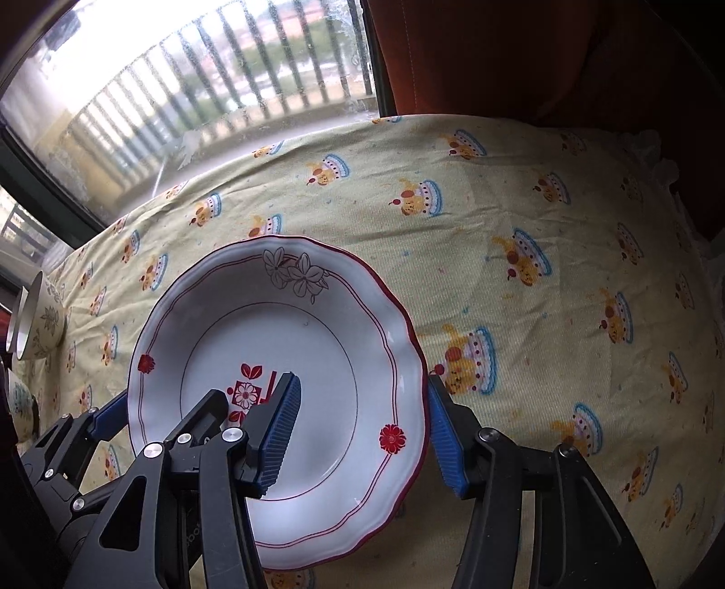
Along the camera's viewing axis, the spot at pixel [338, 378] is 14 centimetres out.
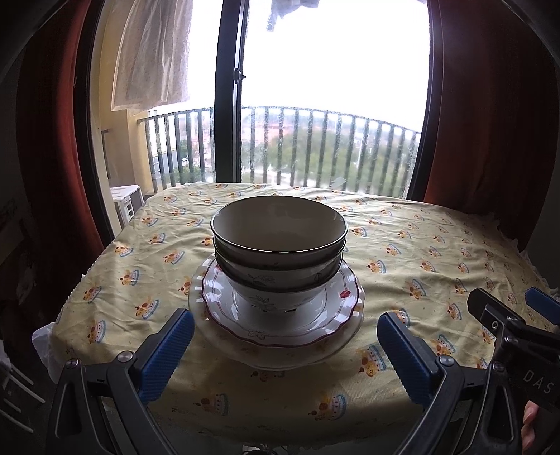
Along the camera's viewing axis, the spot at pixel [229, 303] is 23 centimetres out.
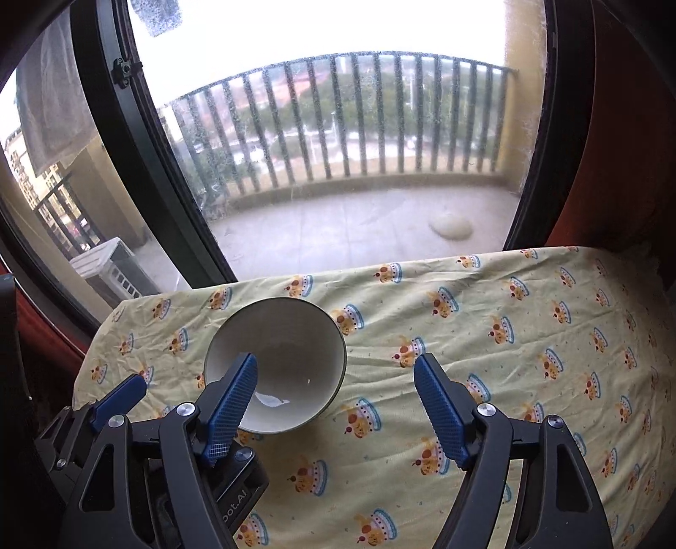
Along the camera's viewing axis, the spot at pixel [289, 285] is 34 centimetres out.
